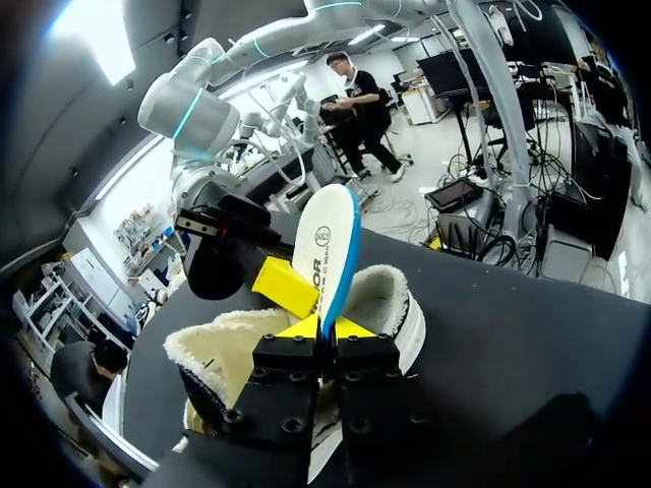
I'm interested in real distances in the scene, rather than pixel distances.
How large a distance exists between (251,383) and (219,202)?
153 millimetres

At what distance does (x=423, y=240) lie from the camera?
4.178 ft

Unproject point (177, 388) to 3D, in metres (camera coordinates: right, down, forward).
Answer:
(-0.235, 0.235, 0.211)

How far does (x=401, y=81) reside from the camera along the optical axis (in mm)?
4387

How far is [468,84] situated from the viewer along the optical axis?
1.826 ft

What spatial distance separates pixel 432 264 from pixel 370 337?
0.432ft

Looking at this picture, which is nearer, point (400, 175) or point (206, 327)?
point (206, 327)

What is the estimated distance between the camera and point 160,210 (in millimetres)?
3526

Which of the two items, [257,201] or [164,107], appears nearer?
[164,107]

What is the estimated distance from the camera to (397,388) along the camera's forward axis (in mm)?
65

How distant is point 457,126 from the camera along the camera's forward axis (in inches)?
97.77

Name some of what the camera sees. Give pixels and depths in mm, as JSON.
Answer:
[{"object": "insole", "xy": [328, 239], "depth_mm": 132}]

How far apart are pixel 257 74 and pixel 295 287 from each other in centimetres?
540.9

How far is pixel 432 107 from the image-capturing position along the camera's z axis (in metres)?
2.897

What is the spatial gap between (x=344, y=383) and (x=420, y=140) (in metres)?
3.214

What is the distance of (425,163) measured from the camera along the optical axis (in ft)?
6.729

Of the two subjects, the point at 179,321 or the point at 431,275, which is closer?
the point at 431,275

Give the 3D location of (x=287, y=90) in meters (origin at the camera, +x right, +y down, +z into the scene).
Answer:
(-0.257, -0.953, 1.133)
